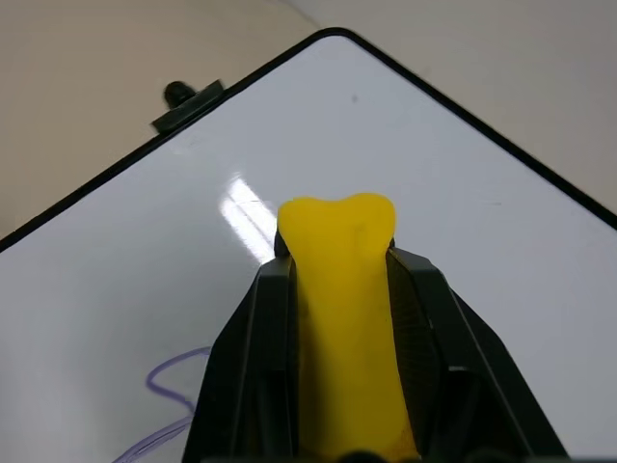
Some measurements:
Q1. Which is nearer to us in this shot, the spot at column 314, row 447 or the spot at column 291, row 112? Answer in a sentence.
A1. Comparing the spot at column 314, row 447 and the spot at column 291, row 112, the smaller distance from the camera belongs to the spot at column 314, row 447.

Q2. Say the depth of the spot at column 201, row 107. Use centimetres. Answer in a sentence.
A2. The camera is separated from the spot at column 201, row 107 by 15.1 cm.

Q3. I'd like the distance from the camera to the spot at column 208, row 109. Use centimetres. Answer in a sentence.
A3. The spot at column 208, row 109 lies at roughly 15.2 cm from the camera.

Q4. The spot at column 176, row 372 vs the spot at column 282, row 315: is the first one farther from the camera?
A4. Yes

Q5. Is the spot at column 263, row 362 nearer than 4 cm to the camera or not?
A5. No

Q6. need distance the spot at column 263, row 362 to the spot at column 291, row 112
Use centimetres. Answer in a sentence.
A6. As the crow flies, the spot at column 263, row 362 to the spot at column 291, row 112 is 11.1 cm.

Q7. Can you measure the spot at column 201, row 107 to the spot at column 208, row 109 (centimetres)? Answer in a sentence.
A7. From the spot at column 201, row 107 to the spot at column 208, row 109 it is 0.3 cm.

